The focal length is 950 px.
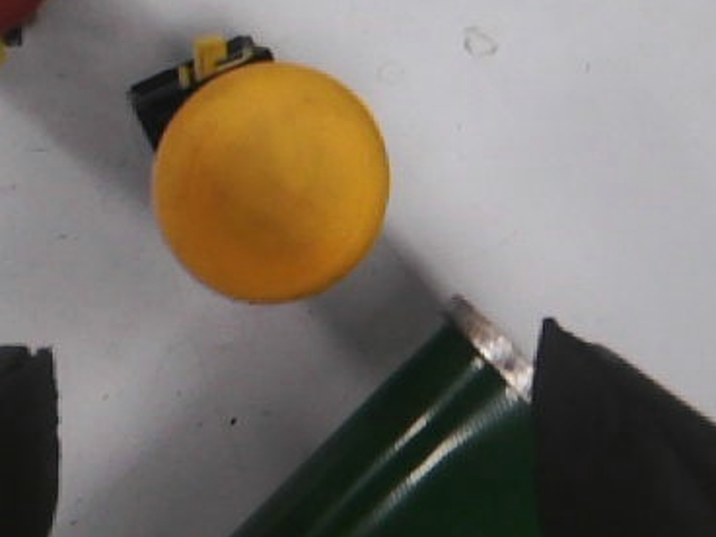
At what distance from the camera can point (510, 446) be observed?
0.179 m

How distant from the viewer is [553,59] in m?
0.239

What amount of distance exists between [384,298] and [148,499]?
0.076 m

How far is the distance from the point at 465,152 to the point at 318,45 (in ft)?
0.154

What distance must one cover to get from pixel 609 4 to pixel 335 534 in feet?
0.481

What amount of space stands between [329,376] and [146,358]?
4.6cm

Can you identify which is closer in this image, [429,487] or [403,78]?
[429,487]

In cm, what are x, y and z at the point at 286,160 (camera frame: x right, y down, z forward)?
(-1.1, -1.7, 14.9)

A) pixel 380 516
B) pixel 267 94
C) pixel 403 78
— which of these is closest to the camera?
pixel 267 94

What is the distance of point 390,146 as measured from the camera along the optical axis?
0.763 feet

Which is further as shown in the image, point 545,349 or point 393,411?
point 393,411

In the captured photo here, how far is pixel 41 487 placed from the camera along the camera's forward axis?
11.3cm

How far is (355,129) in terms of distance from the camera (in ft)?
0.498

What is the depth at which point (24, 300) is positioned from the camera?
8.49 inches

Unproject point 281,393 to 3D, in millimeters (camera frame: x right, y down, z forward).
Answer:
(-19, 31, 240)

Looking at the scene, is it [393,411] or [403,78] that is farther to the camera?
[403,78]

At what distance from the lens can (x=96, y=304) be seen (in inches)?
8.69

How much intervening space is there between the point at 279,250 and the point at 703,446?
7.7 cm

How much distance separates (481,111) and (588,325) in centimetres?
6.6

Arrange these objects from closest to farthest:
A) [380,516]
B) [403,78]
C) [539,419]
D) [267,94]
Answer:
[539,419]
[267,94]
[380,516]
[403,78]

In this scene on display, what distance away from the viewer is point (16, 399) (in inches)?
4.14

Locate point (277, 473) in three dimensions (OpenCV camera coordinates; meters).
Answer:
(-0.020, 0.051, 0.245)

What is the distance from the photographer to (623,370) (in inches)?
4.27
